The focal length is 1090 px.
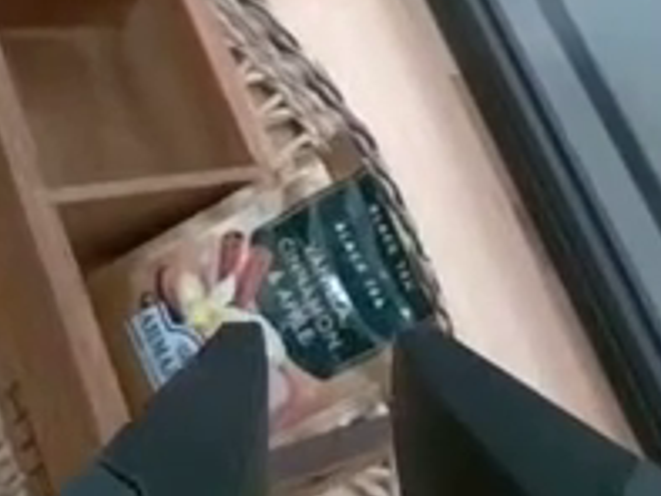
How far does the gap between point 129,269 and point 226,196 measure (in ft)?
0.11

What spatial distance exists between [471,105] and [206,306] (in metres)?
0.22

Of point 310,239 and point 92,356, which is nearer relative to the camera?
point 92,356

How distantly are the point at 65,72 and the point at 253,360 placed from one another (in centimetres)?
25.1

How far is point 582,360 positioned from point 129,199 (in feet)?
0.69

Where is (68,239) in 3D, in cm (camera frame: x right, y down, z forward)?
(-6.8, -0.2, 27.6)

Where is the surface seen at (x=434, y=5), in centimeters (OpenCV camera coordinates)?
(4.4, -10.6, 47.2)

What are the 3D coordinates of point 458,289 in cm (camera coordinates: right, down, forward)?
(4.5, 1.4, 39.9)

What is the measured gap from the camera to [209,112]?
0.30 metres

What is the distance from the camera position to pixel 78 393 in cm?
24.2

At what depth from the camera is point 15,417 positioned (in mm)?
269

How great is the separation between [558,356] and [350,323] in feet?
0.54

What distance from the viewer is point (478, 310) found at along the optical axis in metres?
0.40

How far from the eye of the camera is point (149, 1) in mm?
327

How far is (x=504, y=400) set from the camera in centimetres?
8.9

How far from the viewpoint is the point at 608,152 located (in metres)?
1.99

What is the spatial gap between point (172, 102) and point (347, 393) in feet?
0.35

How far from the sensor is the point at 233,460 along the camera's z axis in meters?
0.08

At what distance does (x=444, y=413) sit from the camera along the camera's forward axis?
8.9 cm
